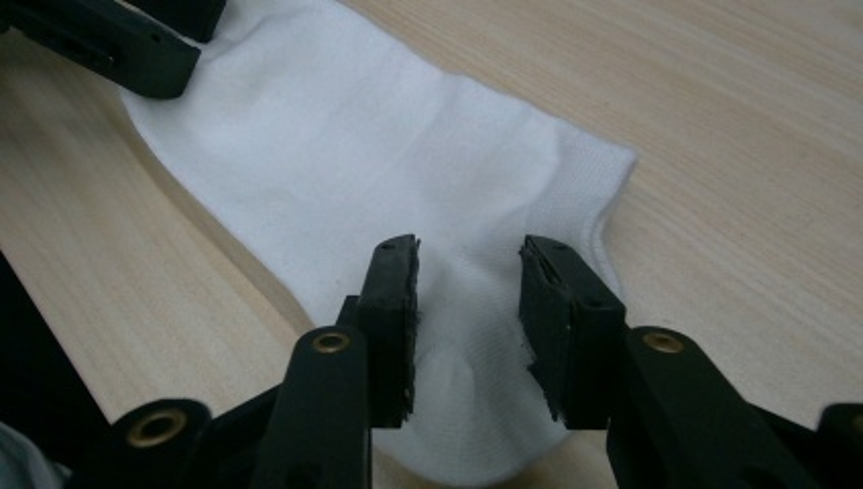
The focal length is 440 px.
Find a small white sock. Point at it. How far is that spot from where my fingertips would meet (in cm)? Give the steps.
Where the fingertips would meet: pixel (465, 270), depth ~ 11.2 cm
Small white sock: pixel (340, 147), depth ~ 12.8 cm
Forward = object depth - fingertip depth = 12.8 - 11.2 = 1.6 cm
Right of the fingertips ~ -3.5 cm
Down from the fingertips ~ -3.4 cm
Straight-line distance = sqrt(forward**2 + right**2 + down**2) = sqrt(1.6**2 + (-3.5)**2 + (-3.4)**2) = 5.1 cm
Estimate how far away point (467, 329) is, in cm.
9.5
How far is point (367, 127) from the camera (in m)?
0.130
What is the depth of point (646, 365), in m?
0.062
